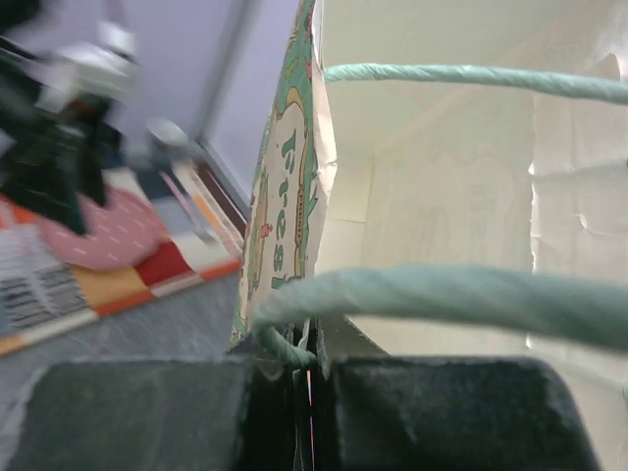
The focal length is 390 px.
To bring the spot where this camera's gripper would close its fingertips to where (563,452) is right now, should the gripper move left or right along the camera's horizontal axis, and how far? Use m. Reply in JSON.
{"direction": "right", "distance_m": 0.022}

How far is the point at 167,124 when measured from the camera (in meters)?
0.831

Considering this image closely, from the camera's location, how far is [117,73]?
31.8 cm

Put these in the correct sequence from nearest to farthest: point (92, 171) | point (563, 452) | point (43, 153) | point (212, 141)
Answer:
1. point (563, 452)
2. point (43, 153)
3. point (92, 171)
4. point (212, 141)

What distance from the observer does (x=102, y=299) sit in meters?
0.608

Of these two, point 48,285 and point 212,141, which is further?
point 212,141

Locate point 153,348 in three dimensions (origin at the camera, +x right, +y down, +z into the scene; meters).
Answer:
(-0.251, 0.178, 0.603)

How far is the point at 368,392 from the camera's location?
0.108 ft

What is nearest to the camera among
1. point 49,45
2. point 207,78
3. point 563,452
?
point 563,452

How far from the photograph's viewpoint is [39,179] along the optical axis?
33.8 centimetres

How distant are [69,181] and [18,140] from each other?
0.048 metres

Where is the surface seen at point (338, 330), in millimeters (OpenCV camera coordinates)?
(6, 23, 94)

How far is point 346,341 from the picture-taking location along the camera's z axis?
86 mm

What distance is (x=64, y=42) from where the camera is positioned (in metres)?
0.661

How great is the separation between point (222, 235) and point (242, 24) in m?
0.456

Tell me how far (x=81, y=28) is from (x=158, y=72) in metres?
0.167

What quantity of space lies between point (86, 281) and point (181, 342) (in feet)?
0.597

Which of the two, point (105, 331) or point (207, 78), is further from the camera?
point (207, 78)

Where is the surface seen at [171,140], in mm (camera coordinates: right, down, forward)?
(-298, -202, 809)

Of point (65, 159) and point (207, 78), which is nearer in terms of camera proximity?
point (65, 159)

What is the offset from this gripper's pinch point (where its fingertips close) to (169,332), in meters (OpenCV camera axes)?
(-0.234, 0.138, 0.483)

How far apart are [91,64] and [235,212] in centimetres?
57.7

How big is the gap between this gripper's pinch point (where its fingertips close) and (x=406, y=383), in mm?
116

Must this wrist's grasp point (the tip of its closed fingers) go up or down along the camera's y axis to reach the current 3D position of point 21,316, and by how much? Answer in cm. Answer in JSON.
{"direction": "down", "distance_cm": 9.4}

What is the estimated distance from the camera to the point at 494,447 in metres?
0.030

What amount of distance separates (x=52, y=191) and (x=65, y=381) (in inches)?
15.13

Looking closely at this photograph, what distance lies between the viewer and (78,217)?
1.208ft
